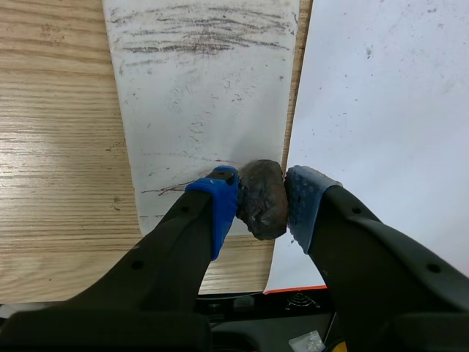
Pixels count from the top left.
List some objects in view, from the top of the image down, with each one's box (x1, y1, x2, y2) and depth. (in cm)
white paper sheet: [267, 0, 469, 290], 12.0 cm
white paper sheet: [103, 0, 298, 234], 9.9 cm
white paper sheet: [264, 230, 325, 294], 16.2 cm

